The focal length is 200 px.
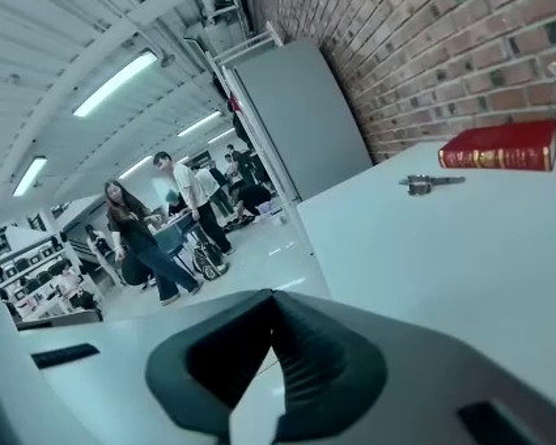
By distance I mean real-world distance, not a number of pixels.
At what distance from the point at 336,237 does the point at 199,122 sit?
4.16 meters

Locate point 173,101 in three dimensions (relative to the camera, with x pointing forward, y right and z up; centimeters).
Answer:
(315.1, -206.2, 233.5)

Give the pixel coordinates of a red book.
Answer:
(503,145)

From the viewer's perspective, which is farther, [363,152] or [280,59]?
[363,152]

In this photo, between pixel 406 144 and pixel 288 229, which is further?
pixel 288 229

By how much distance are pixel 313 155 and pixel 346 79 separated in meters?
0.49

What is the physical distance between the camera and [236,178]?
12.738 ft

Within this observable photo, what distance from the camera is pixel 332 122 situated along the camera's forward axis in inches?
38.65

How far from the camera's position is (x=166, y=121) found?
3.47 m

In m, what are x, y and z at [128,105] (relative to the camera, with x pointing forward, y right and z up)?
(2.538, -2.587, 1.958)

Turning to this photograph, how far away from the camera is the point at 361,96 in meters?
0.89

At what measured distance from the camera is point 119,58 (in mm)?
1440

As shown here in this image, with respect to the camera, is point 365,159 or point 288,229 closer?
point 365,159

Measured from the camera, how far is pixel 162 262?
77.52 inches

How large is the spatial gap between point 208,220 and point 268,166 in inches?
57.06

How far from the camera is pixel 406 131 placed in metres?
0.73

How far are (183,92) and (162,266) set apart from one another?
10.490 ft

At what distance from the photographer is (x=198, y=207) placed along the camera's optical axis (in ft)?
8.26
